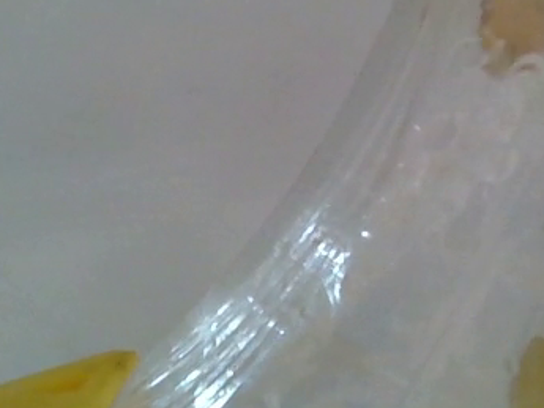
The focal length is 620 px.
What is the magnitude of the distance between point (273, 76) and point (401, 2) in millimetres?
51

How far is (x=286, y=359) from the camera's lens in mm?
171

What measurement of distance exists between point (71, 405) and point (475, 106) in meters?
0.158

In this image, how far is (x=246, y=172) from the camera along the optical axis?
184 mm

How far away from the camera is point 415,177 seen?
18.9cm

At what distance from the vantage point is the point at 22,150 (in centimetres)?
17.4

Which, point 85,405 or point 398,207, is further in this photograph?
point 398,207

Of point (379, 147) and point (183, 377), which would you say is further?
point (379, 147)

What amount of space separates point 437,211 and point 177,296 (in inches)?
3.19

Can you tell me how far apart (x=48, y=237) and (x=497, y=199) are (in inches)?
5.27

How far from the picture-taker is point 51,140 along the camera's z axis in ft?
0.576

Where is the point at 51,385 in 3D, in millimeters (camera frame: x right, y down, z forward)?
(-28, 23, 84)

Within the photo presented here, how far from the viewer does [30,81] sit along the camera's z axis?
0.176 m

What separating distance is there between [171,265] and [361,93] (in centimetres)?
7.8

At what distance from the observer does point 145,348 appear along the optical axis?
0.174 m

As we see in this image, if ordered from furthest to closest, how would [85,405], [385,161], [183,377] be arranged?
[385,161], [183,377], [85,405]

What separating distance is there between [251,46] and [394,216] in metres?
0.068

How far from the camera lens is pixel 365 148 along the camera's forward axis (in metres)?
0.188

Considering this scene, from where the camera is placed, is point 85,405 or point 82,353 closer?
point 85,405

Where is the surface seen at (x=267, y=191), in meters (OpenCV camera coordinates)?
(-0.001, -0.004, 0.185)

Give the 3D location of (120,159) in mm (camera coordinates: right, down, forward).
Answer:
(-42, -13, 178)

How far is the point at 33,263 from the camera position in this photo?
0.564ft

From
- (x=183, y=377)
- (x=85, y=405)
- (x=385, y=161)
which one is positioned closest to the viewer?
(x=85, y=405)
